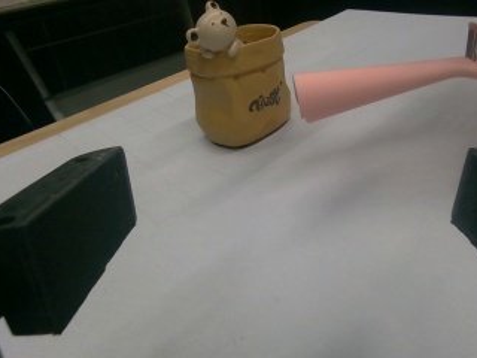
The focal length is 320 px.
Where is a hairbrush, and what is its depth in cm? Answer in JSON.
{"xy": [409, 79], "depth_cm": 19.0}
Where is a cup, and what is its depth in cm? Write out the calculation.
Pixel: (237, 85)
Edge pixels: (191, 78), (284, 66)
Apparent size = √((284 - 191)² + (78 - 66)²) = 94 px
Physical size ≈ 7.5 cm
Depth = focal length × physical size / apparent size = 320 × 7.5 / 94 = 25.5 cm
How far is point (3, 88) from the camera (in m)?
1.290
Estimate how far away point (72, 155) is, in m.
0.302
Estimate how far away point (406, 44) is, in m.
0.418
